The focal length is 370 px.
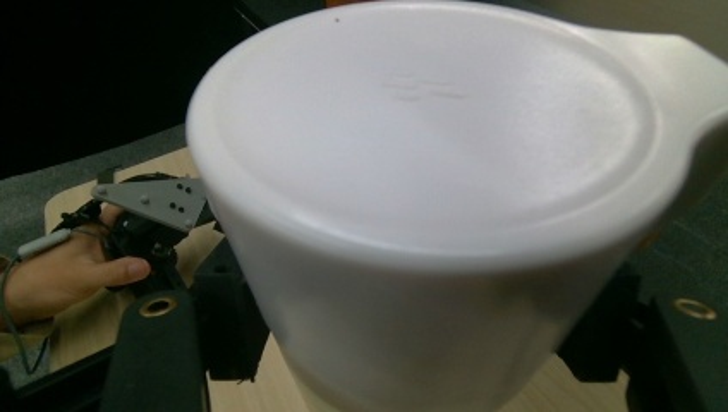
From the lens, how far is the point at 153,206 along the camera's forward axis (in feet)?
0.91

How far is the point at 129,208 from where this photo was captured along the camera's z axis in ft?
0.89

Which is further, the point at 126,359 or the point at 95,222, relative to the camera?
the point at 95,222

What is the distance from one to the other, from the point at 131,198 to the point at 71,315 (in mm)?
171

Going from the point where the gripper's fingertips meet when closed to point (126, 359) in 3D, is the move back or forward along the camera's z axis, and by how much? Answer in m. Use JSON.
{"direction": "back", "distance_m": 0.057}

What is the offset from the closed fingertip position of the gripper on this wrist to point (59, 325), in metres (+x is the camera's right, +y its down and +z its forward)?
(-0.291, 0.104, 0.231)

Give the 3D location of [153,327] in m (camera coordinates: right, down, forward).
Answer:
(-0.035, 0.020, 0.062)

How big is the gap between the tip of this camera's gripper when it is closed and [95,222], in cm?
28.9

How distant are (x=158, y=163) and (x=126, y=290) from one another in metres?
0.19

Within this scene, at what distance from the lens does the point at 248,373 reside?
0.08 metres

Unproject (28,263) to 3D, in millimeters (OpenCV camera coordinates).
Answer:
(-256, 44, 284)

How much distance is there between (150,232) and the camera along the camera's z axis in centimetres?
29.1

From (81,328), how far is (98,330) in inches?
0.66

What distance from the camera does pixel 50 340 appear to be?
33.3 centimetres

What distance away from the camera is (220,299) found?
0.07m

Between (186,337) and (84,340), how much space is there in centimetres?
36.5

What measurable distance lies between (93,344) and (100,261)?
9.5 cm

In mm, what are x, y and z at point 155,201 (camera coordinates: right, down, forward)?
(-156, -3, 279)

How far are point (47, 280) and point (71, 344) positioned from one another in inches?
3.37

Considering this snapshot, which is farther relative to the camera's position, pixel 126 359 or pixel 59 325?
pixel 59 325

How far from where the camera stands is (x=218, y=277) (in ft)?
0.24

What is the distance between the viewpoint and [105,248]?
29.3cm

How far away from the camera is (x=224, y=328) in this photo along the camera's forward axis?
74 mm
